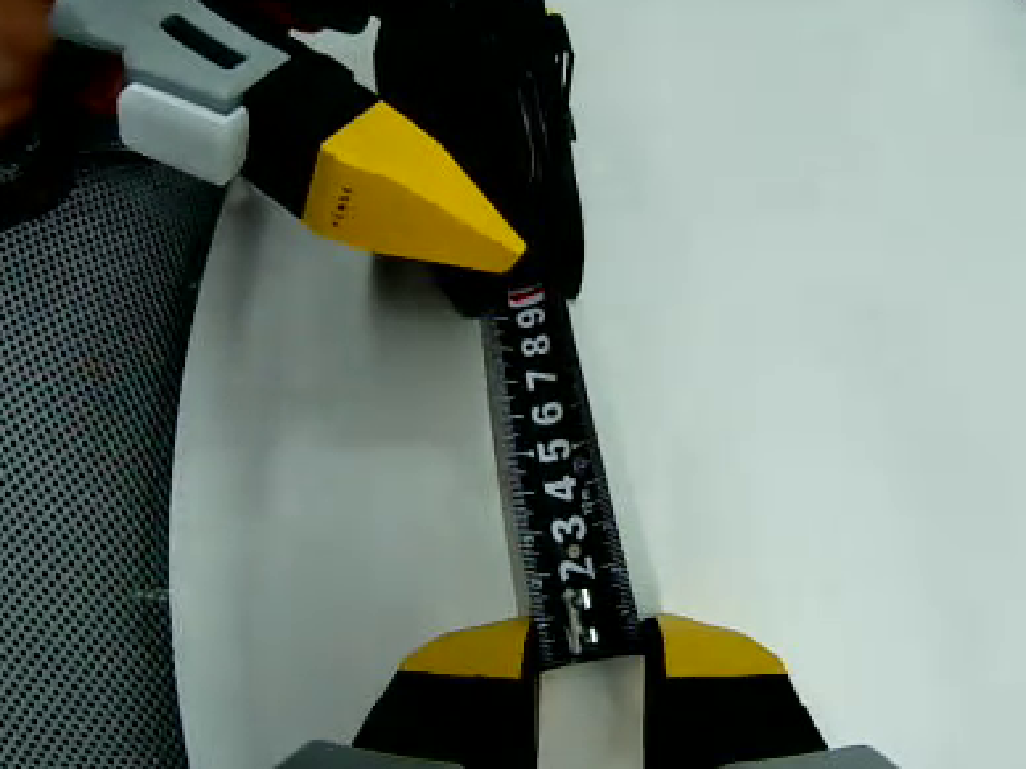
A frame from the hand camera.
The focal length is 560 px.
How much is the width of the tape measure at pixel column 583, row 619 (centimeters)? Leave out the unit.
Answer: 2.2
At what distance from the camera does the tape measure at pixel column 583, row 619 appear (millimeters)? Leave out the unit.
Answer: 105
